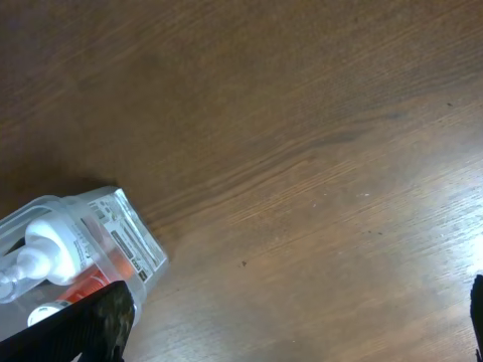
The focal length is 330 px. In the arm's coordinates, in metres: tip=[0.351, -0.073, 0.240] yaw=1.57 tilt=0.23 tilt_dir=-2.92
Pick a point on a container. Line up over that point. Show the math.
Container: at (96, 220)
Going straight down, the gripper lands at: (302, 165)
Gap right in the picture ≈ -0.182 m
Gap up in the picture ≈ -0.041 m
Picture right, in the arm's axes = (cos(yaw), sin(yaw)) = (cos(1.57), sin(1.57)) = (0.001, 1.000)
Picture up, in the arm's axes = (-sin(yaw), cos(yaw)) = (-1.000, 0.001)
Move = gap right · picture right + gap up · picture up = -0.182 · (0.001, 1.000) + (-0.041) · (-1.000, 0.001) = (0.041, -0.182) m
Goal = tip + move = (0.351, -0.073) + (0.041, -0.182) = (0.392, -0.255) m
Distance to move = √(0.041² + (-0.182)²) = 0.187 m
Lined up to begin with (within 0.02 m)? 0.187 ≥ 0.02, so no
